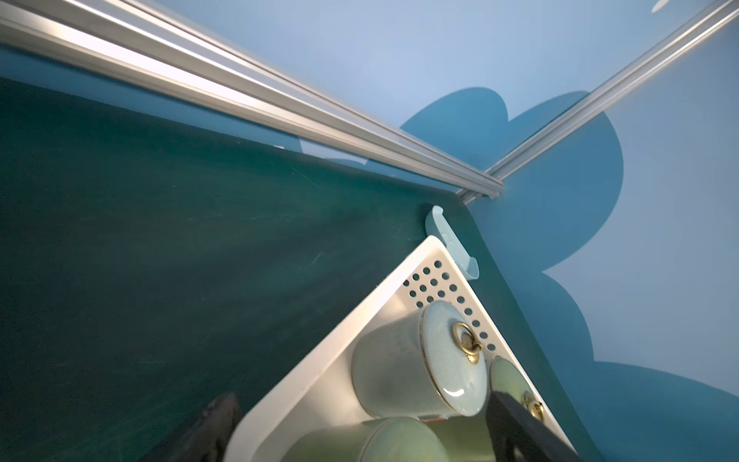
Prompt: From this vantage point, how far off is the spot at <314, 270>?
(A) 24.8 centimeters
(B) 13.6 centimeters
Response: A

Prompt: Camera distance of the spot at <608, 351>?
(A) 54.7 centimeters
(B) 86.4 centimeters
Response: A

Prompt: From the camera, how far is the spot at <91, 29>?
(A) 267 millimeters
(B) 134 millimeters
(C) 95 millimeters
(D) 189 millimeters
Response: B

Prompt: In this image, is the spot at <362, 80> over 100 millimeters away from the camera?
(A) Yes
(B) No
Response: A

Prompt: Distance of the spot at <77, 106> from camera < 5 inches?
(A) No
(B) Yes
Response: A

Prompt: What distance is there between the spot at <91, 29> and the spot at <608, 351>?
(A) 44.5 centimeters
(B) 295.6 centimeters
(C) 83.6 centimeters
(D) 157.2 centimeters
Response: C

